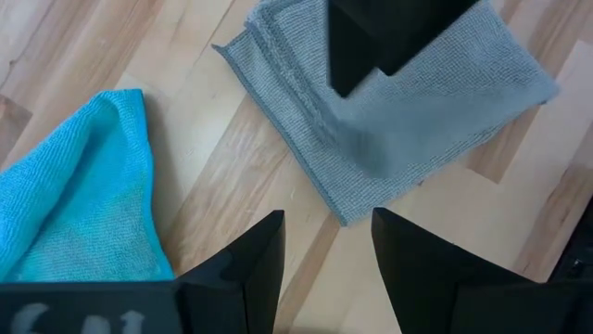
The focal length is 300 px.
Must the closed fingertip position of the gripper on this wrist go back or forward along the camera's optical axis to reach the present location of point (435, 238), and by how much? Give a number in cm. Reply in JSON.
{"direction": "back", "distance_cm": 3.1}

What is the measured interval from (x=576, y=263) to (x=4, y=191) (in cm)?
36.2

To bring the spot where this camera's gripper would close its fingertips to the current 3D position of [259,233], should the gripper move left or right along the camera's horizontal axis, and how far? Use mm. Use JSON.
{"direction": "left", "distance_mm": 21}

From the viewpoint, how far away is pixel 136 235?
180 millimetres

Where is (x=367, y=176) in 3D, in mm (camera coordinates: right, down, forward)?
(44, 4, 194)

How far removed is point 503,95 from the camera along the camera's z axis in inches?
7.34

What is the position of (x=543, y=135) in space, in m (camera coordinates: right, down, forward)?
(0.160, -0.022, 0.195)

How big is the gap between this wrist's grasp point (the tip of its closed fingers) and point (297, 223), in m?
0.093

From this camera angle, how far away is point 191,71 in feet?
0.693

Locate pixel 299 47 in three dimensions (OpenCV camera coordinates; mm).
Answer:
(0, -81, 199)

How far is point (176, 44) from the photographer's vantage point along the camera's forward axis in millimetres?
213

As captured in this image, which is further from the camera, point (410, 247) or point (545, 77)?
point (545, 77)

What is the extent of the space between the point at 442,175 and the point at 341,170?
67 mm

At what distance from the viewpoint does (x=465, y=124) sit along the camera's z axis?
0.611 ft

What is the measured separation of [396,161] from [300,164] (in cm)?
6.1

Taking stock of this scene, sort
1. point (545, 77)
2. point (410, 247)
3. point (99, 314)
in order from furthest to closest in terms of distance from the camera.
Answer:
1. point (545, 77)
2. point (410, 247)
3. point (99, 314)

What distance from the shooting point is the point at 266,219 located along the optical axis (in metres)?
0.096

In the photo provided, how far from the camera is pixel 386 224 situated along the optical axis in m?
0.090

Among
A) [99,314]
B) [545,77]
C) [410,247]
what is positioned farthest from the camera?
[545,77]

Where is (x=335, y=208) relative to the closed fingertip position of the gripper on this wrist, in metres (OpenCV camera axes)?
(0.014, 0.006, 0.086)

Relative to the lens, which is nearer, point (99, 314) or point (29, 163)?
point (99, 314)

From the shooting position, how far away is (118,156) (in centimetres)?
20.3

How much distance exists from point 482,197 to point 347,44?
149mm

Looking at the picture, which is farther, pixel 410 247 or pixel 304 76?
pixel 304 76

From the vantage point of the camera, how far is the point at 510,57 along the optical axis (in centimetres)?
18.8

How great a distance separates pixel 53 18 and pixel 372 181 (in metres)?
0.260

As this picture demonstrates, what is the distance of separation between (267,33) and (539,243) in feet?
0.727
